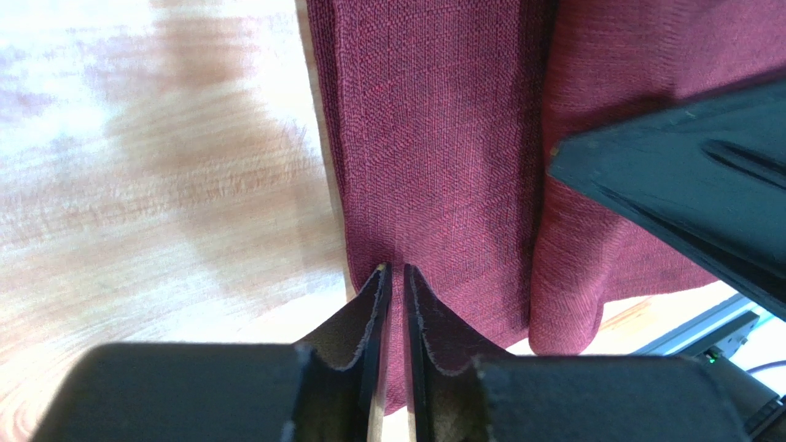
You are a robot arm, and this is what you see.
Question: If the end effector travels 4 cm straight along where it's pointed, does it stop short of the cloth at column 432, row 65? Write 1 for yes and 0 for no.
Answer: 0

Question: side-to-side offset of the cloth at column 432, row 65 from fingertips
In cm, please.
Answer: Close to 1.0 cm to the right.

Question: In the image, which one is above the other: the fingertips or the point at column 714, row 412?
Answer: In the image, the fingertips are above the point at column 714, row 412.

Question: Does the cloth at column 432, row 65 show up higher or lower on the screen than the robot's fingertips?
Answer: In the photo, the cloth at column 432, row 65 appears higher than the robot's fingertips.

